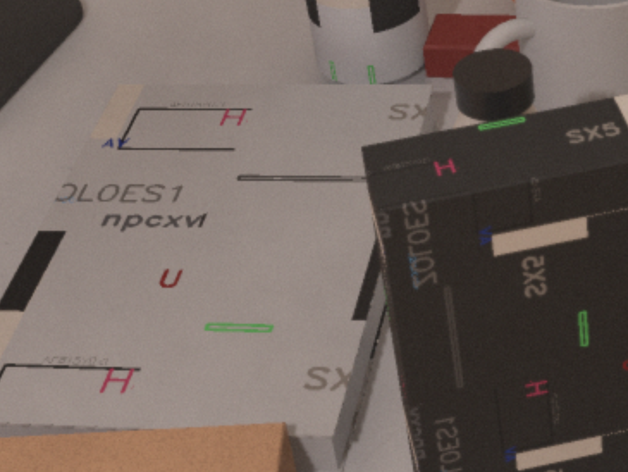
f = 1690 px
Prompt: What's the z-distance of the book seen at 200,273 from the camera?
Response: 76 cm.

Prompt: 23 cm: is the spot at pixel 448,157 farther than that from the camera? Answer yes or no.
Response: Yes.

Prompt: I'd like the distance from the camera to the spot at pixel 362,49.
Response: 88 cm.

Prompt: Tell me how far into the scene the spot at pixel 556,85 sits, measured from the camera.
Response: 79 cm.

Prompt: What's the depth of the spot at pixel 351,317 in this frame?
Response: 72 cm.

